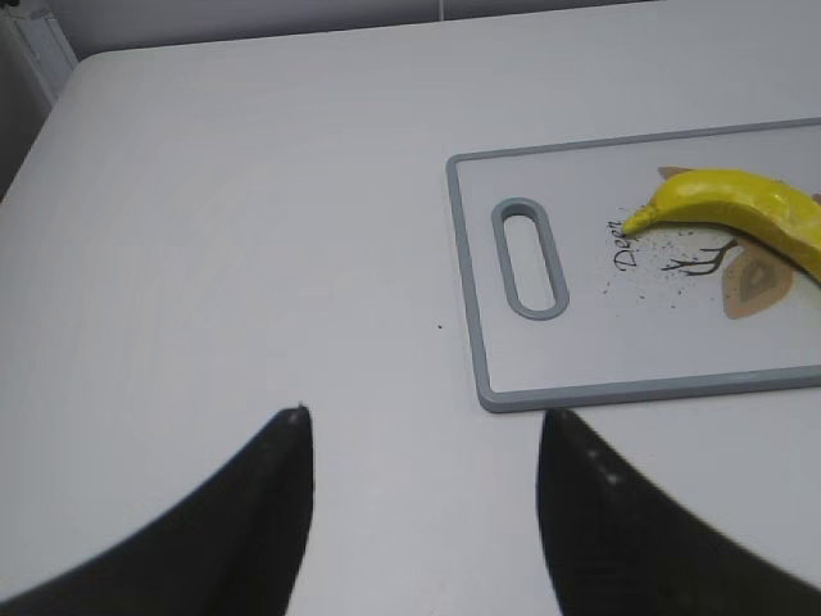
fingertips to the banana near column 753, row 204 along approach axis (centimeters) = 30.7
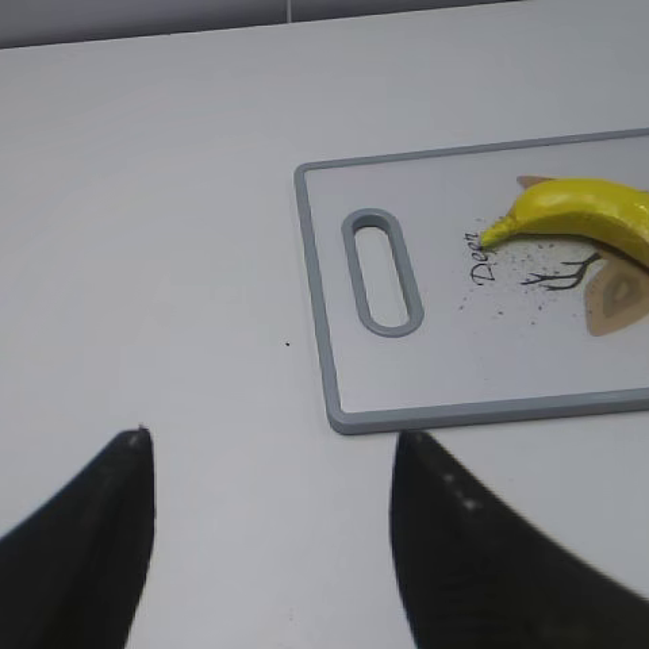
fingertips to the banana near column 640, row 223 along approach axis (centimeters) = 30.0
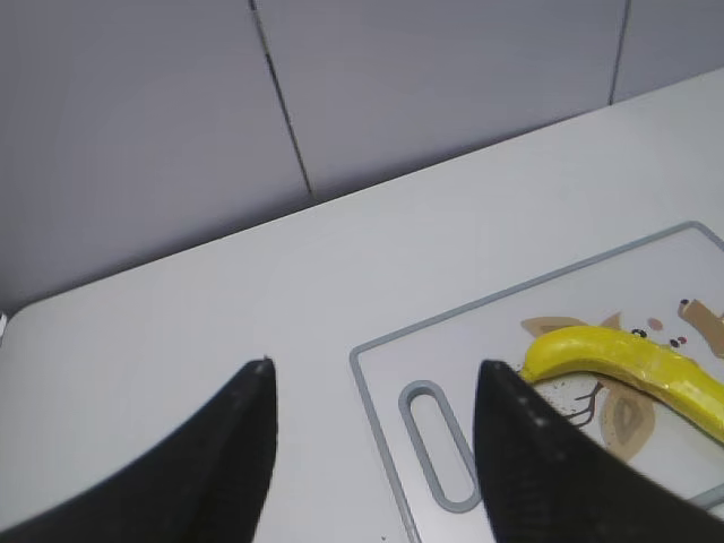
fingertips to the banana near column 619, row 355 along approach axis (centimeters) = 28.3
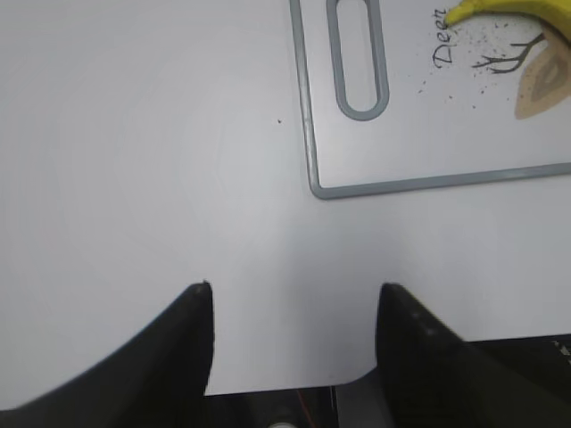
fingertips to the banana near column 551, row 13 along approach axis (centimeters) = 24.4
